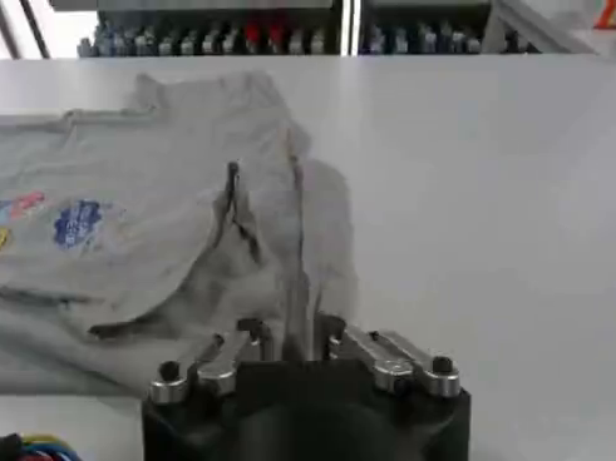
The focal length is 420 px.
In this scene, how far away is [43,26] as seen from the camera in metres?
1.89

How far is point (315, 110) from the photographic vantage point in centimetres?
48.8

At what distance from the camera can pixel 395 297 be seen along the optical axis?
0.28 metres

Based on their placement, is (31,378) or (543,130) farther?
(543,130)

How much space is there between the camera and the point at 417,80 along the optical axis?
553 mm

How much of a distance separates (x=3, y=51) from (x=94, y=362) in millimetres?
2482

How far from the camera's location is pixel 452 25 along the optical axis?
4.562 feet

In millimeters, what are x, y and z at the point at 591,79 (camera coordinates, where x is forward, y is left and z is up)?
(559, -365, 194)

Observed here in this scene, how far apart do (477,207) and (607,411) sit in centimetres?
17.4

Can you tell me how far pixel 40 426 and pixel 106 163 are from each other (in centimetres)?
26.4

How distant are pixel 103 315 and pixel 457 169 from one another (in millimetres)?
324

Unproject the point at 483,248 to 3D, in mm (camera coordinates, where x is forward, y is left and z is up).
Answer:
(318, -131, -14)

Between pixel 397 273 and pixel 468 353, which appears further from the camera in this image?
pixel 397 273

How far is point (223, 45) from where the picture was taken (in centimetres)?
134.1

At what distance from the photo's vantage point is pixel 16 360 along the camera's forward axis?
23.5 centimetres

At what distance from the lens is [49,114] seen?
48.7 centimetres

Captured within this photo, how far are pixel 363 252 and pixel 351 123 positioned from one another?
0.20 meters

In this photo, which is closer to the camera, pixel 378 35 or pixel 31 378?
pixel 31 378

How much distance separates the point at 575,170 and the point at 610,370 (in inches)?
8.56

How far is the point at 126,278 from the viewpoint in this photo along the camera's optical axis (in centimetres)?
27.5

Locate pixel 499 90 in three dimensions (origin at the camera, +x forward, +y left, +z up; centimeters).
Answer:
(53.0, -23.6, 17.2)

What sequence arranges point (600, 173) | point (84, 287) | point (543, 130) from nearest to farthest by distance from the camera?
point (84, 287)
point (600, 173)
point (543, 130)

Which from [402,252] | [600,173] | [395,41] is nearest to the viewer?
[402,252]
